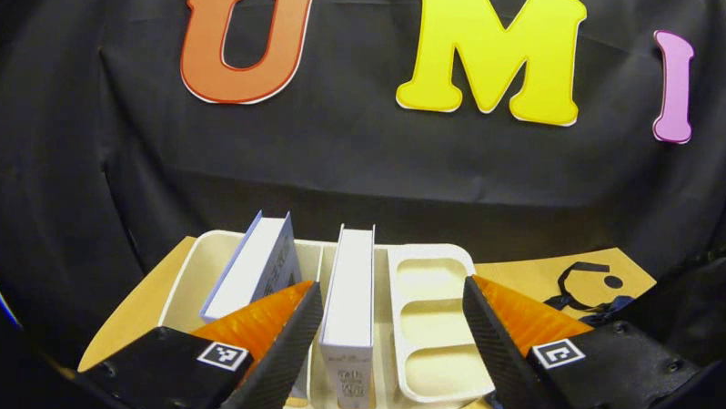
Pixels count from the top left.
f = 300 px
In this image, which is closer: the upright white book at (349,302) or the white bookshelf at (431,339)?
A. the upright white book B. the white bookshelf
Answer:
A
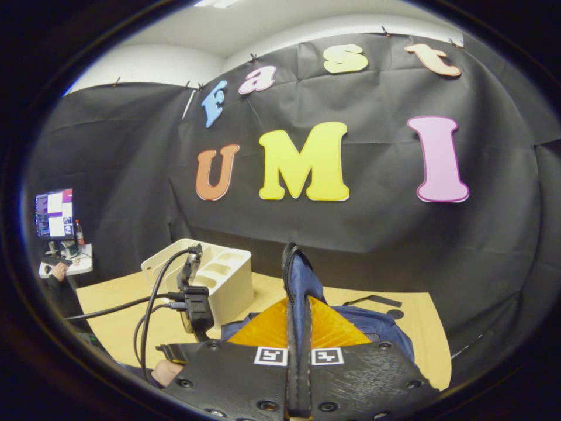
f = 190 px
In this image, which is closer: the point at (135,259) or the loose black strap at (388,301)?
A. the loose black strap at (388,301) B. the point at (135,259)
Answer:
A
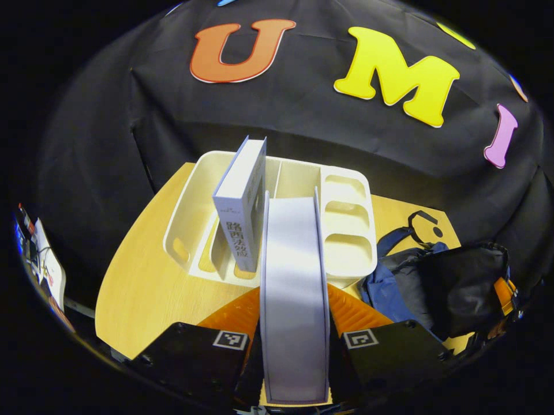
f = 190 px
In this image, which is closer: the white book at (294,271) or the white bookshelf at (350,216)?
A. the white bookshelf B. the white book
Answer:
B
